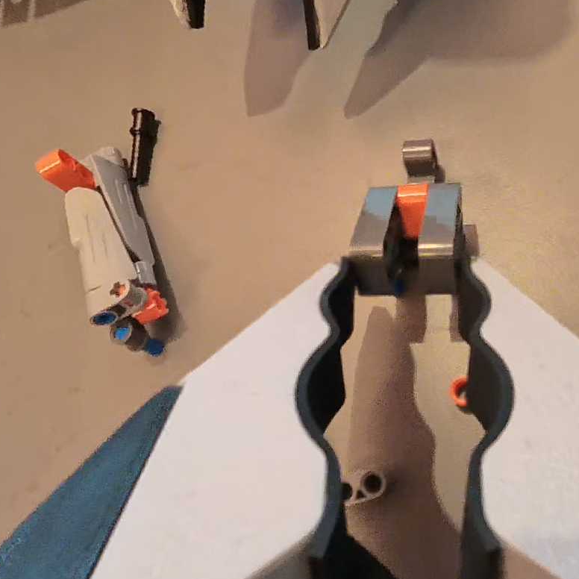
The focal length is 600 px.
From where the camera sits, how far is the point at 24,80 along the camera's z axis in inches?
9.85

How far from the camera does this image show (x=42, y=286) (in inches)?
8.71

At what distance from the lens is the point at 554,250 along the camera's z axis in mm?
155

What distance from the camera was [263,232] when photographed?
0.193 m

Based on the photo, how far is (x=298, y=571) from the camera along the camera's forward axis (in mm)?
68

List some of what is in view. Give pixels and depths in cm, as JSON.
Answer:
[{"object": "grey forked brick assembly", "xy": [372, 224], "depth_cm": 14.5}, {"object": "grey tabletop", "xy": [543, 154], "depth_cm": 16.3}]

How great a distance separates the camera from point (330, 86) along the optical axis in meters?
0.198
